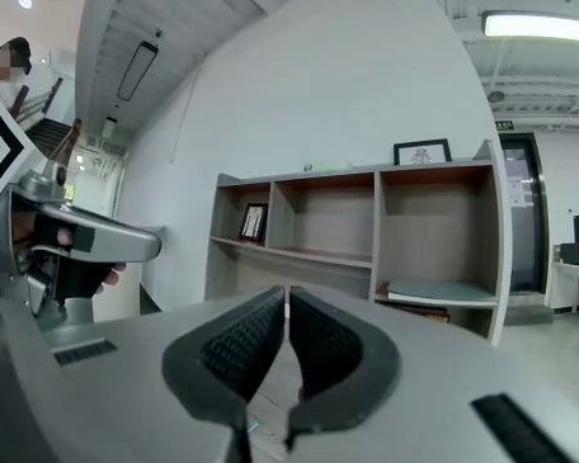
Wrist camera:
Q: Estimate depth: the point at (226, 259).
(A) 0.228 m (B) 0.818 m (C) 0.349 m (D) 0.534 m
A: (B) 0.818 m
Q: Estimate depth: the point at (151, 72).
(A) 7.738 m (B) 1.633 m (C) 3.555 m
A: (B) 1.633 m
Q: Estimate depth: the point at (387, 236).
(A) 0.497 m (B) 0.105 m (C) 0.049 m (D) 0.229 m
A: (A) 0.497 m
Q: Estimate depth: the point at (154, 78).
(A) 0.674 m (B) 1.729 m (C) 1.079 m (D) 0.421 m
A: (B) 1.729 m
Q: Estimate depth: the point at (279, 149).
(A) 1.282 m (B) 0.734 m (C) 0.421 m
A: (B) 0.734 m
